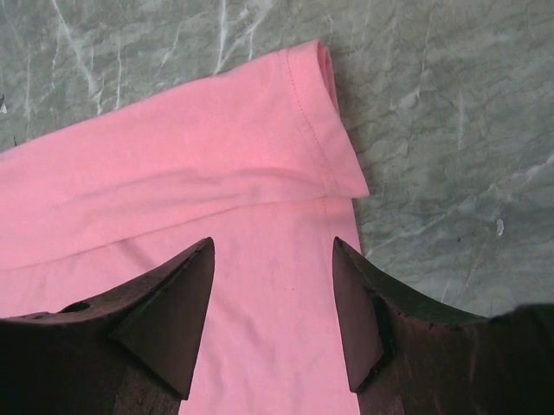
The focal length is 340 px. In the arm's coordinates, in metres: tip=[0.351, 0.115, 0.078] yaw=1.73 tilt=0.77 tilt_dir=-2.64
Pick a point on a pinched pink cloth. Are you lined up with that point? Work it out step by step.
Pinched pink cloth: pixel (237, 157)
Going straight down, the gripper lands at: (309, 219)
Gap right in the picture: about -0.046 m
Gap up in the picture: about 0.038 m
Picture right, in the arm's axes = (cos(yaw), sin(yaw)) = (cos(1.73), sin(1.73)) = (-0.159, 0.987)
Picture up, in the arm's axes = (-sin(yaw), cos(yaw)) = (-0.987, -0.159)
Move = gap right * picture right + gap up * picture up = -0.046 * (-0.159, 0.987) + 0.038 * (-0.987, -0.159) = (-0.030, -0.051) m
Goal = tip + move = (0.351, 0.115) + (-0.030, -0.051) = (0.321, 0.064) m
Length of the move = sqrt((-0.030)^2 + (-0.051)^2) = 0.059 m
Lined up (within 0.02 m)? 0.059 >= 0.02, so no
